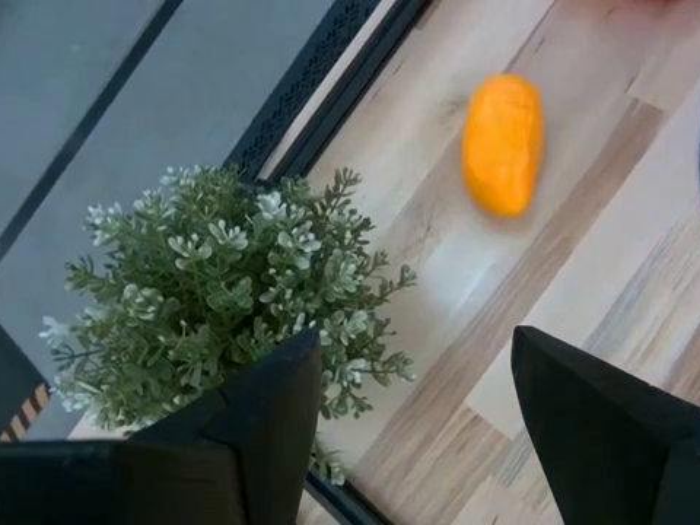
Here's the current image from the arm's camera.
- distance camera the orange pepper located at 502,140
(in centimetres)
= 33.9
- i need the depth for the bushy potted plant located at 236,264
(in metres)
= 0.221
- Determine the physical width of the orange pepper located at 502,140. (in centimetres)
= 5.8
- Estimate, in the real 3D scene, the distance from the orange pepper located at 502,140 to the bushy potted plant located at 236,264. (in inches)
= 8.5
